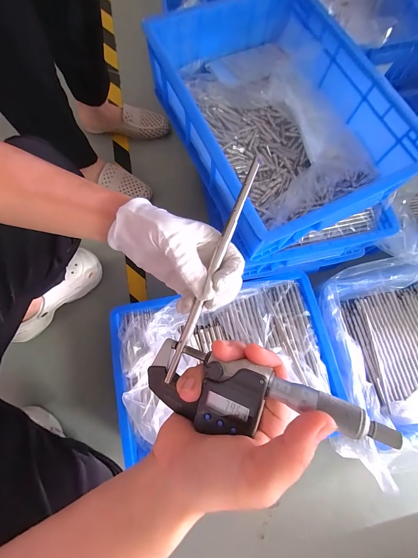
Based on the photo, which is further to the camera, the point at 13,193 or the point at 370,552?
the point at 370,552

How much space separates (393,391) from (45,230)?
66.4cm

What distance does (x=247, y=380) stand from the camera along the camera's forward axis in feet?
0.52

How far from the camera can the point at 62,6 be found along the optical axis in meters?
0.42

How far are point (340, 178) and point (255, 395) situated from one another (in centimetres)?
40.4

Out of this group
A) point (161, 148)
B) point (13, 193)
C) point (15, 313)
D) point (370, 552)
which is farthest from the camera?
point (161, 148)

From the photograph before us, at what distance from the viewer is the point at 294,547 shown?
0.47 m

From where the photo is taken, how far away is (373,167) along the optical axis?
1.403ft

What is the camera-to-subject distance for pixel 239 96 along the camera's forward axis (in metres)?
0.45

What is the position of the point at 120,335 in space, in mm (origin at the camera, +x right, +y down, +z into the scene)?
(-170, 107, 479)

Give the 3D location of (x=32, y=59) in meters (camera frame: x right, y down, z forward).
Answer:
(-0.260, -0.324, 0.369)

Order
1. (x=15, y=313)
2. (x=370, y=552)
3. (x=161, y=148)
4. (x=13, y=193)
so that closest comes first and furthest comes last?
(x=13, y=193)
(x=15, y=313)
(x=370, y=552)
(x=161, y=148)

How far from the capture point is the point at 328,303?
50.1cm

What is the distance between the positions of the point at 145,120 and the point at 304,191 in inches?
20.07

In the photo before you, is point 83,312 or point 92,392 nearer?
point 92,392

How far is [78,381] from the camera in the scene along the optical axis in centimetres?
57.4

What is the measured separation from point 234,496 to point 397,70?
2.966 feet

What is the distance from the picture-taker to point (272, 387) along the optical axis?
0.531ft

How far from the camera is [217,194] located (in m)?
0.45

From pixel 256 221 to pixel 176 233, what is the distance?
16.0cm

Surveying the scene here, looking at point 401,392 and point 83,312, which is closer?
point 401,392

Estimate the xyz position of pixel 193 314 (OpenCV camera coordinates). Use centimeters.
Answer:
(-1.3, 2.9, 20.1)

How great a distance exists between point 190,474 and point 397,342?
57.9cm
